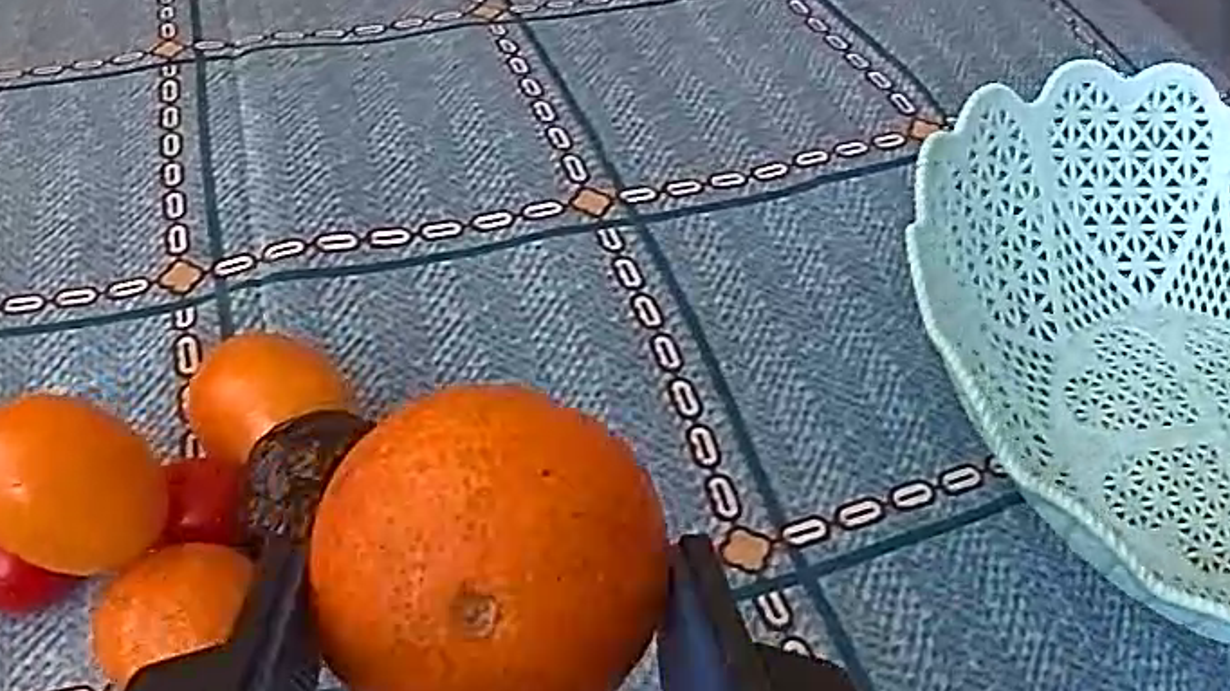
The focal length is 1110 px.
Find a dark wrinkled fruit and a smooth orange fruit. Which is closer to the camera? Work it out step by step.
Dark wrinkled fruit: pixel (287, 473), depth ~ 22.7 cm
Smooth orange fruit: pixel (65, 480), depth ~ 20.6 cm
Compare the depths: 20.6 < 22.7
Answer: smooth orange fruit
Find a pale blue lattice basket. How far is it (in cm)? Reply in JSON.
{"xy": [1178, 293], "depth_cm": 30.5}
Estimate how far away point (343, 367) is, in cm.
29.7
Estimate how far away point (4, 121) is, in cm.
37.1
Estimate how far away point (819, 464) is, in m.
0.27
